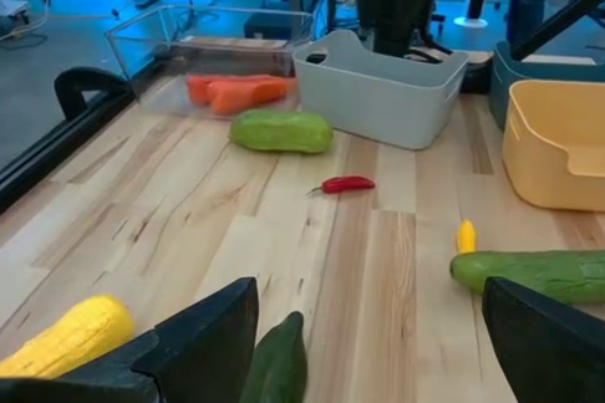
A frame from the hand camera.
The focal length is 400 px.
Operator: If the image were wrongly displayed as its mirror image, which way would one look from the cucumber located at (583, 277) to find the yellow squash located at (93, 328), right or left? Answer in JSON.
Robot: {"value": "right"}
Operator: Does the right side of the frame lie nearer to the cucumber than the left side does? Answer in JSON.
Robot: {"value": "yes"}
Operator: If a perception system reported the yellow squash's side relative to the gripper in the camera view without error, which side would it report, right or left? Answer in JSON.
Robot: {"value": "left"}
